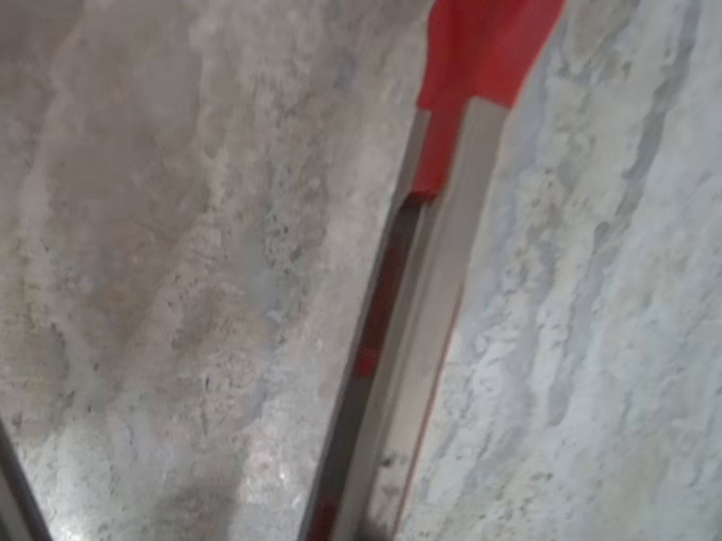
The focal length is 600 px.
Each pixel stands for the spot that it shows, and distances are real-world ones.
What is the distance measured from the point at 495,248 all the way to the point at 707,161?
0.167 feet

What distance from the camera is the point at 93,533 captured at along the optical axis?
0.114 metres

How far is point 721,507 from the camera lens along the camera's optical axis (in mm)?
182

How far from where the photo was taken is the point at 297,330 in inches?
4.86

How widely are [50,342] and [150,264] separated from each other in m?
0.023

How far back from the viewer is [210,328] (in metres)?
0.116

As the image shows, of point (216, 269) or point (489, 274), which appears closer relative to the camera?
point (216, 269)

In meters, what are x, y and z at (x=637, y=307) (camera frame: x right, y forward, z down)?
(0.057, 0.157, 0.008)

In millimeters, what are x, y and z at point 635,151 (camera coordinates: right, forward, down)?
(54, 148, -23)

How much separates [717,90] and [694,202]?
2.2 centimetres

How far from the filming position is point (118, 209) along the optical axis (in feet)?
0.338

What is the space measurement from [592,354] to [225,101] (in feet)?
0.324

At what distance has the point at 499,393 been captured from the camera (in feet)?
0.484

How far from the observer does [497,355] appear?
145 millimetres

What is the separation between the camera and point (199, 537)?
12.4 centimetres

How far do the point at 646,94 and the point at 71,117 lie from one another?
0.117 m

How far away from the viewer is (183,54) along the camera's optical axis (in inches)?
4.04

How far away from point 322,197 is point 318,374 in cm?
3.4

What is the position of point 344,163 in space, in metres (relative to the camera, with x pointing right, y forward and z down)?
(-0.004, 0.120, -0.019)
